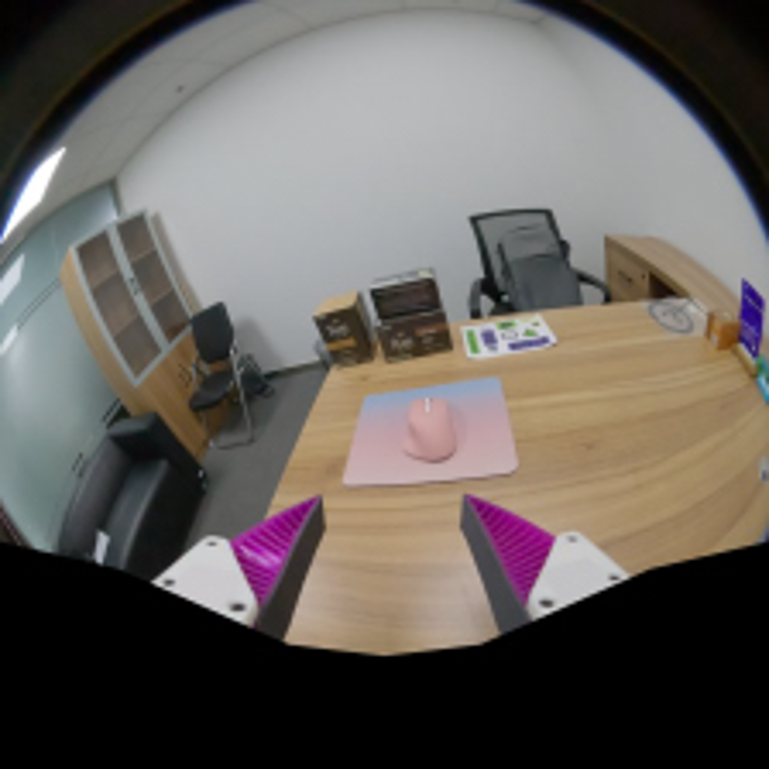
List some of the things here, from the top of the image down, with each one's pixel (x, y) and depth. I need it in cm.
1. black chair: [523, 252]; 107.6 cm
2. dark brown box: [417, 290]; 57.5 cm
3. dark brown box: [345, 324]; 64.3 cm
4. black chair: [211, 327]; 180.6 cm
5. dark brown box: [420, 334]; 62.1 cm
6. white printed paper sheet: [523, 334]; 60.4 cm
7. pink blue mouse pad: [482, 420]; 46.0 cm
8. pink computer mouse: [430, 434]; 43.2 cm

